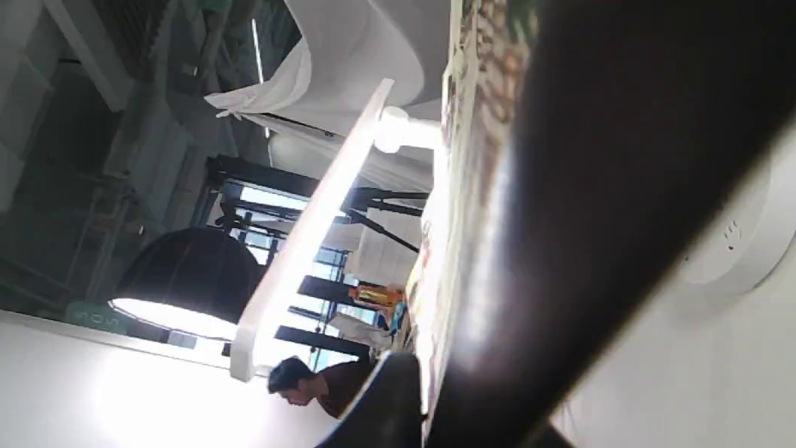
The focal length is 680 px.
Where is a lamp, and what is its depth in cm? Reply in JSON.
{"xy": [189, 281], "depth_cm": 340.2}
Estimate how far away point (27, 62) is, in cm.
359.0
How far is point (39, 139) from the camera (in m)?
3.73
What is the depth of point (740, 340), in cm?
53.5
